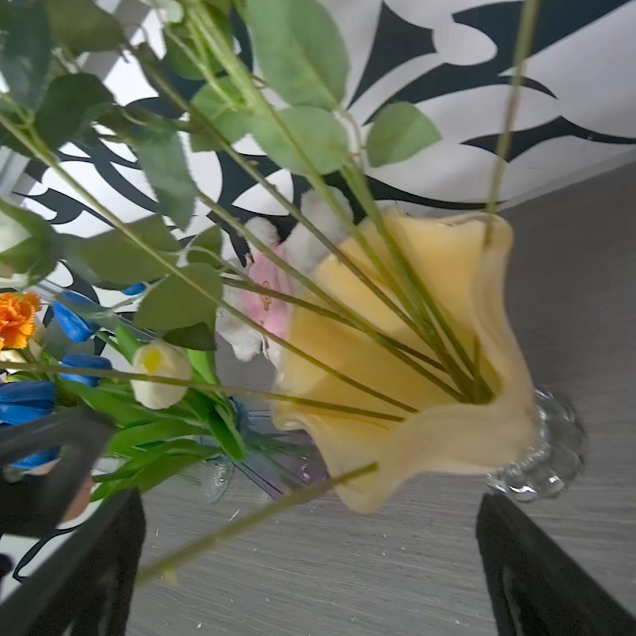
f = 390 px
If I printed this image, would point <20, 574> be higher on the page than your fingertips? no
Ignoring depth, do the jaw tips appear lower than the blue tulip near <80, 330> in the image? yes
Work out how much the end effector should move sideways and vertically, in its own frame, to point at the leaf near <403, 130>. right by 42 millimetres, up by 63 millimetres
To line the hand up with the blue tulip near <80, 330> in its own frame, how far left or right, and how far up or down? left by 209 millimetres, down by 89 millimetres
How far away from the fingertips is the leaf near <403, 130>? 190 millimetres
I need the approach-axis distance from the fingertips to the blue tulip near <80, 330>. 217 millimetres
